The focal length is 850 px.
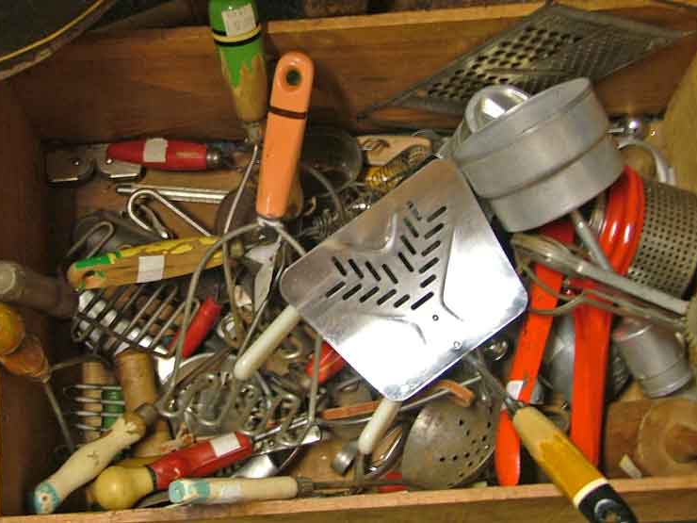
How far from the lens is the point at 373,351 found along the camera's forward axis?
31.5 inches

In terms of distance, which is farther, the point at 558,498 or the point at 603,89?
the point at 603,89

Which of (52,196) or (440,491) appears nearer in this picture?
(440,491)

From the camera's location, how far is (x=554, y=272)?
0.80m

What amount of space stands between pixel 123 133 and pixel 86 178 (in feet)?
0.22

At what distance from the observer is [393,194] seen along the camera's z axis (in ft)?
2.69

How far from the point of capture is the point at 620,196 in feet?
2.62

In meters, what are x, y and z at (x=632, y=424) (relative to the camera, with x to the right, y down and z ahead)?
(0.27, 0.15, 0.81)

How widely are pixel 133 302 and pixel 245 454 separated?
7.8 inches

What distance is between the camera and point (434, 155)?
2.83 ft

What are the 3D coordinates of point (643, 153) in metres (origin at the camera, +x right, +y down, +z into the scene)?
(0.31, -0.11, 0.90)

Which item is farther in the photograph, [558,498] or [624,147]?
[624,147]

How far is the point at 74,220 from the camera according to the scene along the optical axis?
0.97 m

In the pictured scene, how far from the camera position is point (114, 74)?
0.86 m

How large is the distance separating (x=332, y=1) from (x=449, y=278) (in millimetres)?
284

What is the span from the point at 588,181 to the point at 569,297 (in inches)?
4.4

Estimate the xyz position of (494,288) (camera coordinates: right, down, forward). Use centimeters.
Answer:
(14, 3, 80)

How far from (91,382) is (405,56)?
470mm

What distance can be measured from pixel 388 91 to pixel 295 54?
0.43ft

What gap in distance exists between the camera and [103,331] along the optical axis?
34.7 inches

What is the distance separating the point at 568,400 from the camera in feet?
2.75
